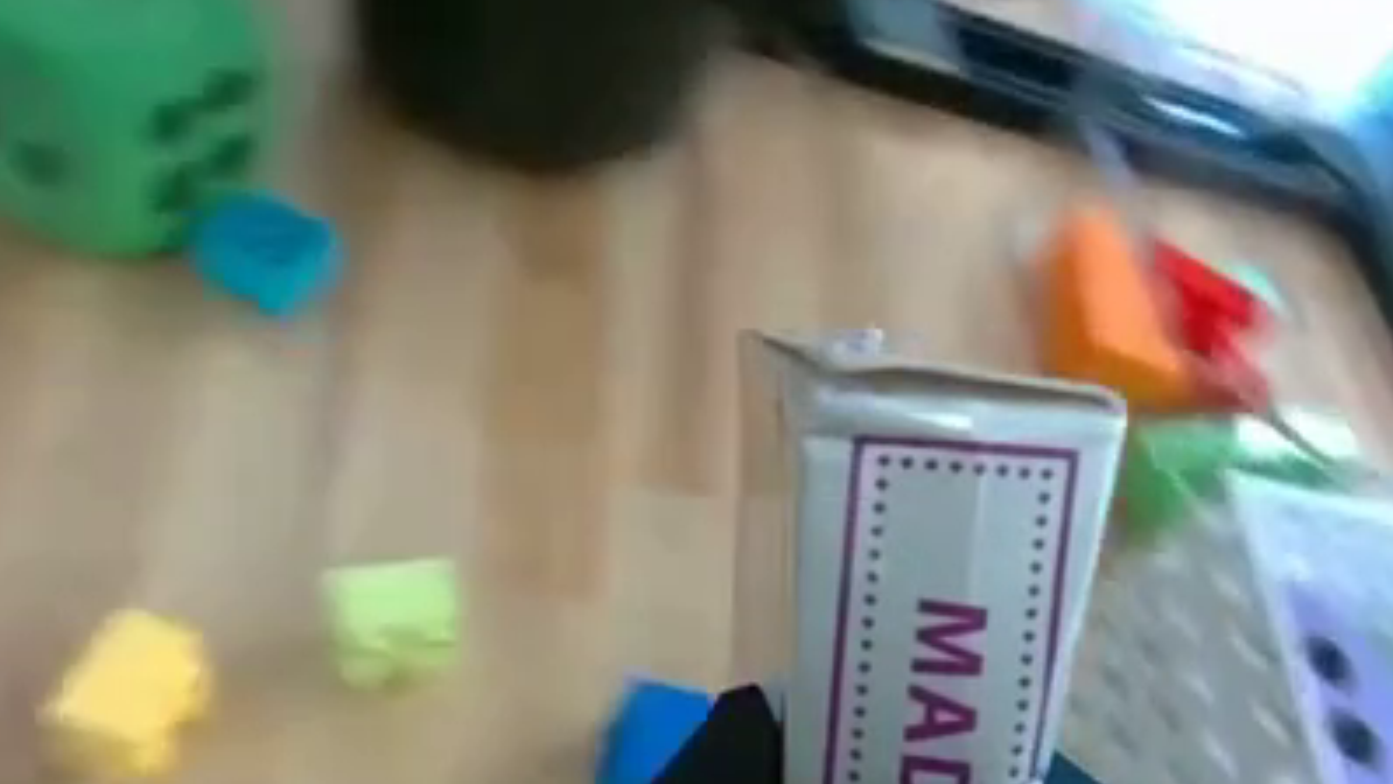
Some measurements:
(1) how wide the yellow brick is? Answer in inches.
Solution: 1.1 inches.
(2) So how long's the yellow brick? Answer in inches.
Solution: 1.6 inches.
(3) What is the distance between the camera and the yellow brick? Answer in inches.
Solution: 10.9 inches.
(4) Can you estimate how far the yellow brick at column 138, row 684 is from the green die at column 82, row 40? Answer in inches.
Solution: 7.3 inches.
